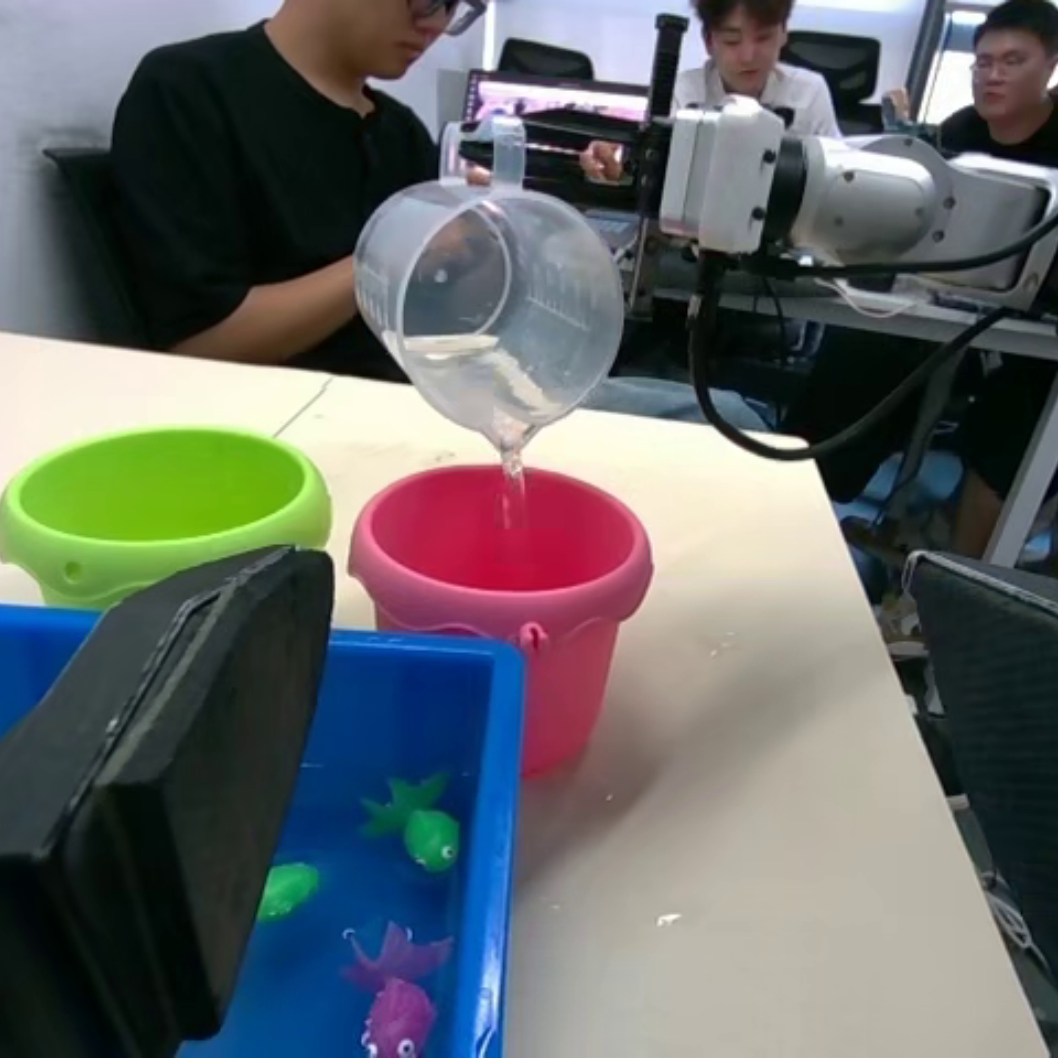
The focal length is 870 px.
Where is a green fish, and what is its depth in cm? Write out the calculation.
Pixel: (430, 832)
Endpoints: (406, 783), (415, 860)
Size in the image = √((415 - 406)² + (860 - 783)²) = 78 px
Physical size ≈ 2.8 cm
Distance = focal length · physical size / size in the image = 870 · 2.8 / 78 = 31.2 cm
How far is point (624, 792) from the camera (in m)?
0.35
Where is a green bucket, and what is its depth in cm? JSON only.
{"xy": [117, 512], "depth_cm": 37.7}
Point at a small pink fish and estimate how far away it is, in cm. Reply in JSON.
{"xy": [402, 1015], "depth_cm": 23.7}
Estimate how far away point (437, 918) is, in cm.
27.2
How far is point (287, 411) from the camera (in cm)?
69.4
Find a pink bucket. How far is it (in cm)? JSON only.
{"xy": [552, 607], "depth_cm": 30.8}
